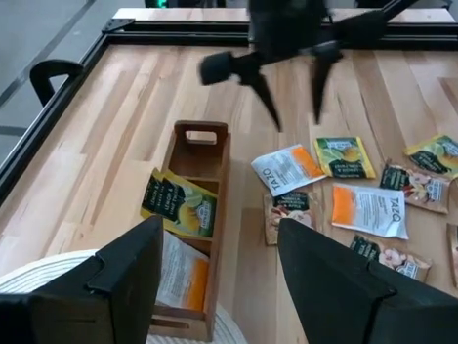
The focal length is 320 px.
Should the camera pan right to bring the white round disc seen at column 30, row 279 to the centre of the shot? no
If you listed the objects in the order a Hebrew reader scans a line, which comes first, the green-and-yellow sachet seen at column 176, row 199 or the white round disc seen at column 30, row 279? the green-and-yellow sachet
If paint floods the photo upward from the bottom, does the green-and-yellow sachet seen at column 176, row 199 stay clear of it longer than the white round disc seen at column 30, row 279? yes
